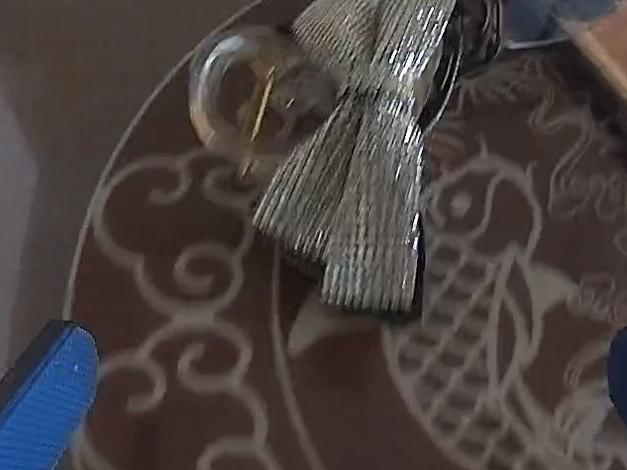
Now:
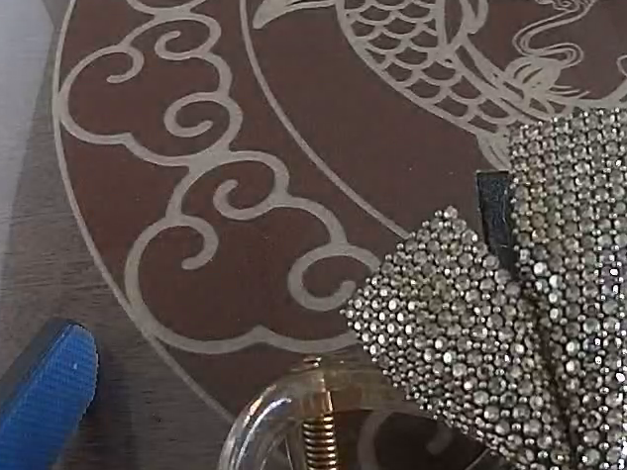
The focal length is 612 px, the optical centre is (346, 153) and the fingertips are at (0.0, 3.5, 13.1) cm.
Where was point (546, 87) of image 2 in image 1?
[591, 435]
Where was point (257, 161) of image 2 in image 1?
out of view
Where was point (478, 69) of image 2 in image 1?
[526, 416]
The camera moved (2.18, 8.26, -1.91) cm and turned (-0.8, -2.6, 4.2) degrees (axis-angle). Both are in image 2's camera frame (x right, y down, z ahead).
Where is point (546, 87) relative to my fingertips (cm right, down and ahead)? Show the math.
Match in image 1: (591, 435)
Lens distortion: too large to triangulate
Estimated depth ≈ 15.3 cm
Right of the camera ≈ 5.2 cm
Down from the camera ≈ -1.7 cm
From the fingertips = (right, down, depth) - fingertips = (5.2, -1.7, 15.3) - (0.0, 3.5, 13.1) = (5.2, -5.2, 2.2) cm
Between the fingers? no
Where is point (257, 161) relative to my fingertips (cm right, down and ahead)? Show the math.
Match in image 1: out of view, so can't triangulate
Estimated depth ≈ 14.1 cm
Right of the camera = (x - centre x) · depth / focal length = (257 - 346) · 14.1 / 612 = -2.1 cm
Down from the camera = (y - centre y) · depth / focal length = (161 - 153) · 14.1 / 612 = 0.2 cm
From the fingertips = (right, down, depth) - fingertips = (-2.1, 0.2, 14.1) - (0.0, 3.5, 13.1) = (-2.1, -3.3, 1.0) cm
Between the fingers? no
